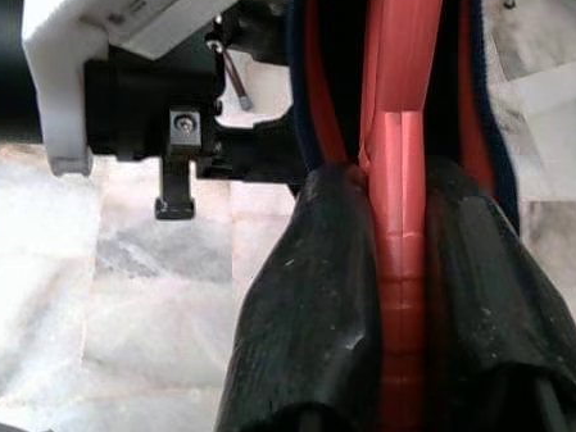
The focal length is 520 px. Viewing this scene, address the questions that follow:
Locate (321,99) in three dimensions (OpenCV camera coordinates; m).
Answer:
(0.007, -0.026, 0.111)

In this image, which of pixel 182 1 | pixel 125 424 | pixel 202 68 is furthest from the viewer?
pixel 125 424

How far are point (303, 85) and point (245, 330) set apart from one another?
6.2 centimetres

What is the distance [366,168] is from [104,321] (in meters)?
0.887

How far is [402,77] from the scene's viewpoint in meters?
0.073

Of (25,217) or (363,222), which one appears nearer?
(363,222)

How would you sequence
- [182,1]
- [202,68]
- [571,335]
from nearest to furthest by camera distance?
[571,335] → [182,1] → [202,68]

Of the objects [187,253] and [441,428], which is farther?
[187,253]

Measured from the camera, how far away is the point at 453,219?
6.7 cm

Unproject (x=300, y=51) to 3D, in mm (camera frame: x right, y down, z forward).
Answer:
(3, -34, 105)

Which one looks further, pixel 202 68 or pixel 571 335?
pixel 202 68

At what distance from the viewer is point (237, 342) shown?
0.210ft

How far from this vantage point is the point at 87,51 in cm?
12.6

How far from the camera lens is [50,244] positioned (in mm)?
965

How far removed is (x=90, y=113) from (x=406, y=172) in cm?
10.7

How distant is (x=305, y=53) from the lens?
0.345 feet

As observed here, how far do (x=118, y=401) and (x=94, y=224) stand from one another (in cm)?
32.4

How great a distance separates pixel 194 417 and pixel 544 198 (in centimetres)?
72.9

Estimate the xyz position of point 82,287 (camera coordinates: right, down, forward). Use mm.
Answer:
(-350, 123, 923)

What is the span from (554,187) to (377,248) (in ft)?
3.327

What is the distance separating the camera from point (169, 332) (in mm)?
876

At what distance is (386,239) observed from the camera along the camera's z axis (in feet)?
0.233

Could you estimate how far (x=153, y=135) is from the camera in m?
0.161
